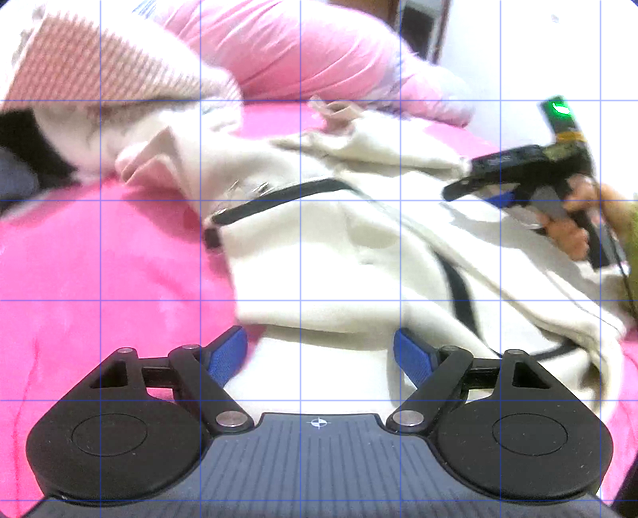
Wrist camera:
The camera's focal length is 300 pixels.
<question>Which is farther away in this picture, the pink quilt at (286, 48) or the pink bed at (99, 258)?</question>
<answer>the pink quilt</answer>
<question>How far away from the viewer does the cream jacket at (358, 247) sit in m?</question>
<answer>0.199 metres</answer>
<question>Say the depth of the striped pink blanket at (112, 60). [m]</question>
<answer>0.193 metres</answer>
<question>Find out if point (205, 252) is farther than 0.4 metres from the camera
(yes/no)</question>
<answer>no</answer>
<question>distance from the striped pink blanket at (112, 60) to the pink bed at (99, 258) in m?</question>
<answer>0.207 metres</answer>
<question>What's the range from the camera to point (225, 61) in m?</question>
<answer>0.445 metres</answer>
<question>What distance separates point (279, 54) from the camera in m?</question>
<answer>0.476 metres</answer>
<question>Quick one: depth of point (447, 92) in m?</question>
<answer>0.804 metres</answer>
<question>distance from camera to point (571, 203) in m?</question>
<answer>0.202 metres</answer>
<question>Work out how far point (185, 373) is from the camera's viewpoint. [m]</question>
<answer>0.078 metres</answer>
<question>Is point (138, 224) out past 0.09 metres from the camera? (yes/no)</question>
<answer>yes</answer>
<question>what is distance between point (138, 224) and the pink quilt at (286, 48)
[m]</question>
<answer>0.466 metres</answer>
